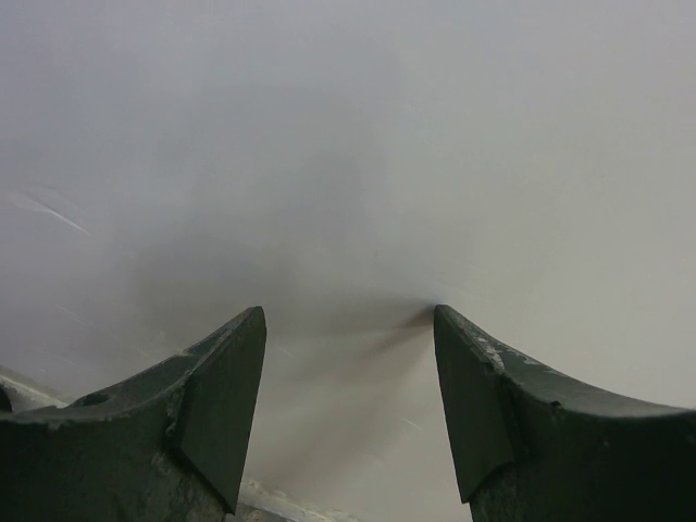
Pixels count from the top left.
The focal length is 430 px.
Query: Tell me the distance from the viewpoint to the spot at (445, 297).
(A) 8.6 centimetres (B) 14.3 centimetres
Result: B
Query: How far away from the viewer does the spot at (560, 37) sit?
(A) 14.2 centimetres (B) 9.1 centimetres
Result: B
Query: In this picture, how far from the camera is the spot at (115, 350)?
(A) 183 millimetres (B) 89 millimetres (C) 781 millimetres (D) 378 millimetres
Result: A
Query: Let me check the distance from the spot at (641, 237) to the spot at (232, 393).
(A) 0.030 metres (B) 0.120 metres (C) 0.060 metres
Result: B
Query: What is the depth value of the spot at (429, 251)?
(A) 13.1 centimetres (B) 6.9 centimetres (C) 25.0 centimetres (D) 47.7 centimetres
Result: A
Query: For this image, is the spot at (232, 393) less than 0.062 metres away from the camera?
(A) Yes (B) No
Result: B
